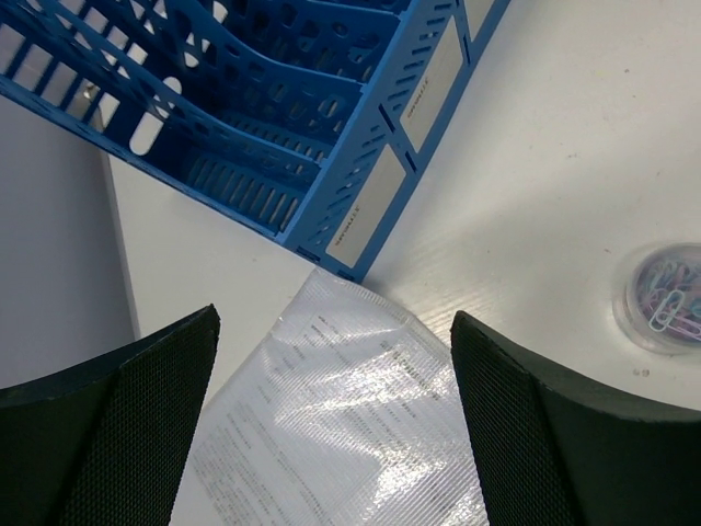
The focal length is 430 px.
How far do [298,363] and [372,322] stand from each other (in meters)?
0.07

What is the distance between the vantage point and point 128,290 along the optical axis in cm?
47.4

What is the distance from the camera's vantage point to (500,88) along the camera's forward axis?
35.8cm

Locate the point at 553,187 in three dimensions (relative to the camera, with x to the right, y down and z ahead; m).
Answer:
(0.155, -0.059, 0.322)

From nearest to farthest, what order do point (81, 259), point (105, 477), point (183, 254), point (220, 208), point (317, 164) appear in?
point (105, 477) → point (317, 164) → point (220, 208) → point (183, 254) → point (81, 259)

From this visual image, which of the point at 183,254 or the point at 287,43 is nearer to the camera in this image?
the point at 287,43

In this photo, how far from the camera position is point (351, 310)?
0.35 metres

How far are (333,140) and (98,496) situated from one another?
34.4 centimetres

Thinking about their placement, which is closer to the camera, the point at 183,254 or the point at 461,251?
the point at 461,251

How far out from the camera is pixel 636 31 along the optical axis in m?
0.33

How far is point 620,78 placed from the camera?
32.2 cm

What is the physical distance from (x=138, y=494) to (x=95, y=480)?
0.063ft

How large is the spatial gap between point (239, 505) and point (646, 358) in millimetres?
328

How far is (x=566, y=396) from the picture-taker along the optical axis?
0.07 m

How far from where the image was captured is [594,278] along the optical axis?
0.30 m

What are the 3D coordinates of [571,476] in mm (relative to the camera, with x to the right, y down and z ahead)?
(35, 33, 67)

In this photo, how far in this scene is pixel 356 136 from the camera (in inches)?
10.32

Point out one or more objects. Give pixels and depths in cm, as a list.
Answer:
- printed sheet (329, 427): 33.8 cm
